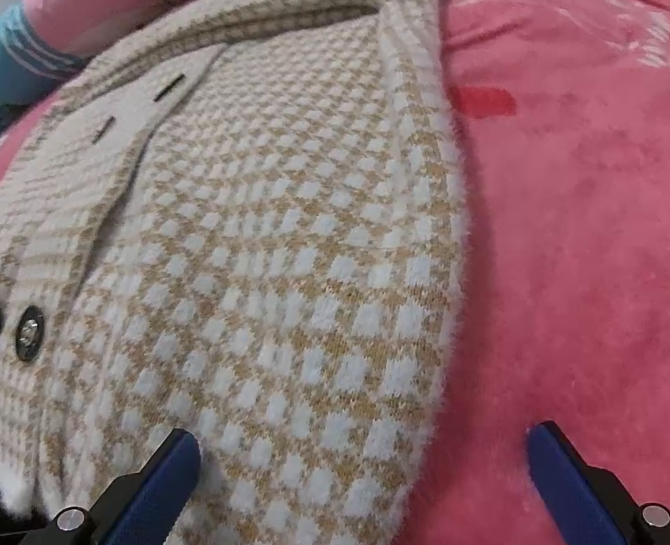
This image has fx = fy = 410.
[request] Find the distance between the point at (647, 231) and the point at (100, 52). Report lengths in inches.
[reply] 35 inches
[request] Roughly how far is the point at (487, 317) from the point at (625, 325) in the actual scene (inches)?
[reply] 2 inches
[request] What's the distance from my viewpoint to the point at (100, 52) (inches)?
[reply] 25 inches
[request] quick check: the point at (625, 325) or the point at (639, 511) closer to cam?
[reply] The point at (639, 511)
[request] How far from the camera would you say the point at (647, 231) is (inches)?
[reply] 5 inches
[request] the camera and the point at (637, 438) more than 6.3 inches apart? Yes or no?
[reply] No
